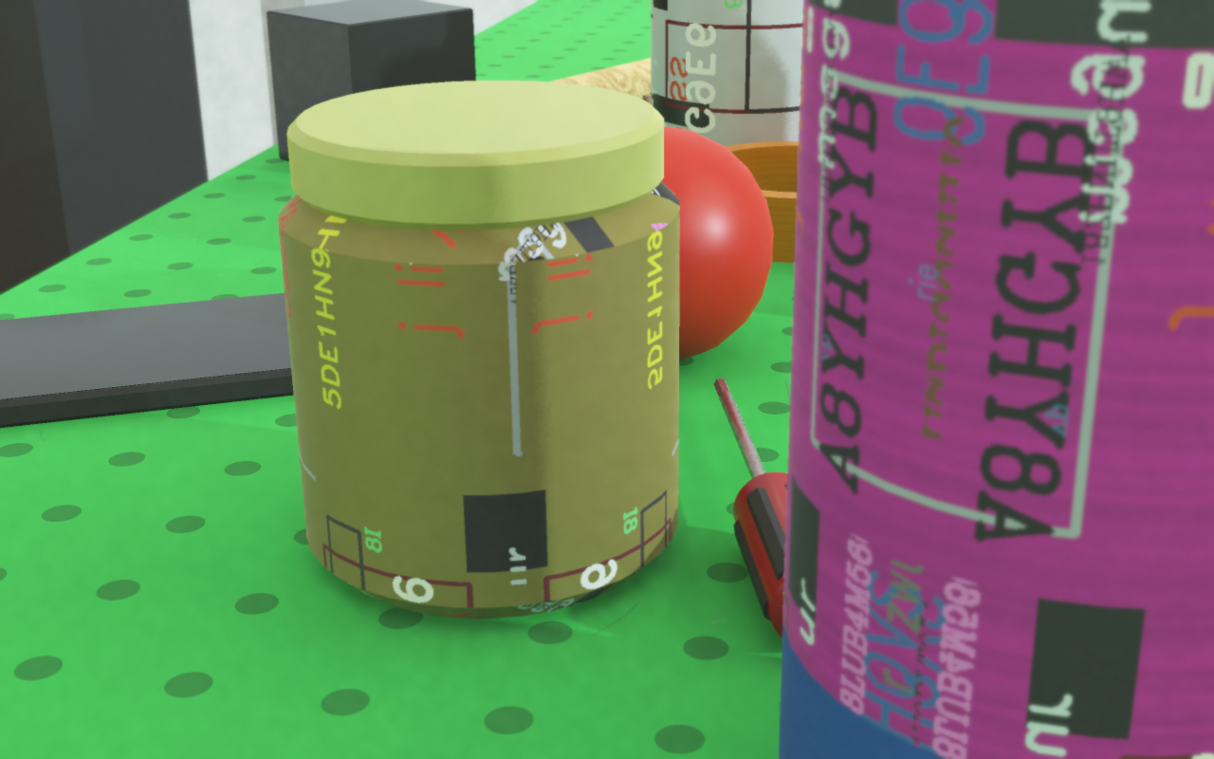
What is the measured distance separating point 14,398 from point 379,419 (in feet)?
0.54

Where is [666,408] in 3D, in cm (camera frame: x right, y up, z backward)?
(1.3, -0.6, -33.1)

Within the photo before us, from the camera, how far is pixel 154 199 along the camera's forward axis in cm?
222.4

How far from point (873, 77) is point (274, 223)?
460mm

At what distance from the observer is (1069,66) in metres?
0.17

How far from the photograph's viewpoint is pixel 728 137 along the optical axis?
0.64 m

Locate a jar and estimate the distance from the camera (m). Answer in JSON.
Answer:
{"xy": [484, 342], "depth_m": 0.298}

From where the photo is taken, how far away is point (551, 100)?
1.106 feet

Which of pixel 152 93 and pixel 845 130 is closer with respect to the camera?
pixel 845 130

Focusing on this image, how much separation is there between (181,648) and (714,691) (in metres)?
0.11

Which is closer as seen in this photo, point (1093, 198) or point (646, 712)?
point (1093, 198)

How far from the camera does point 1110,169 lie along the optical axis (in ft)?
0.58

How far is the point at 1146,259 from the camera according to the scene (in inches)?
7.00

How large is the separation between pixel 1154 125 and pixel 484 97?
193mm

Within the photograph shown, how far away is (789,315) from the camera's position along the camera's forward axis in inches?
19.97

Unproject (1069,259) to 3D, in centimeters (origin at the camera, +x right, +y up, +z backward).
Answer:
(5.4, 1.4, -18.1)

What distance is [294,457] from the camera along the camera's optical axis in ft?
1.33
